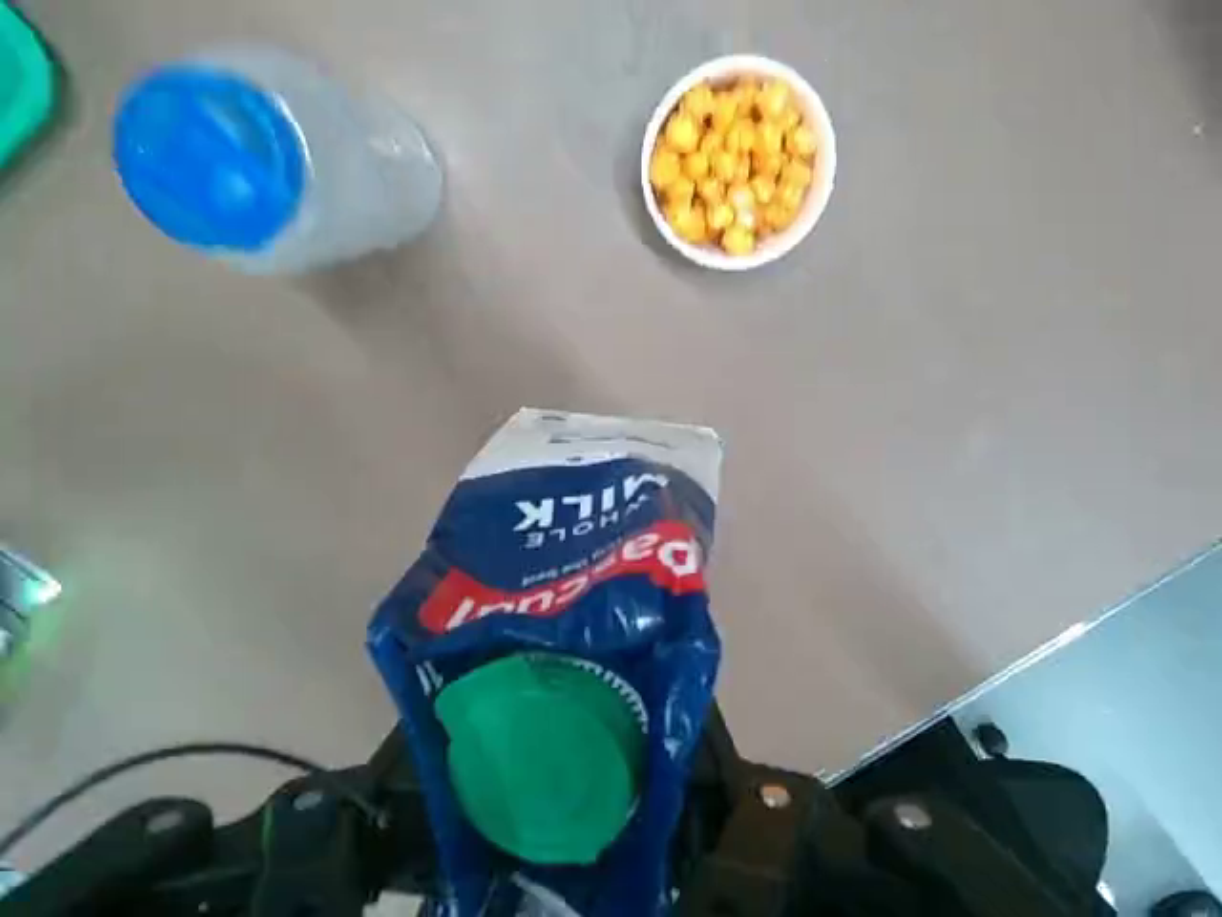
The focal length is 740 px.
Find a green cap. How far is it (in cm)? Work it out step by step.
Location: (545, 734)
Edge pixels: (449, 758), (642, 758)
Span in the image = 642 − 449 = 193 px
Physical span ≈ 2.6 cm
Depth = focal length × physical span ÷ span in the image = 740 × 2.6 ÷ 193 = 10.0 cm
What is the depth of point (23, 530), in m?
0.569
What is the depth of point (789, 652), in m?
0.638
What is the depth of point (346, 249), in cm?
34.6
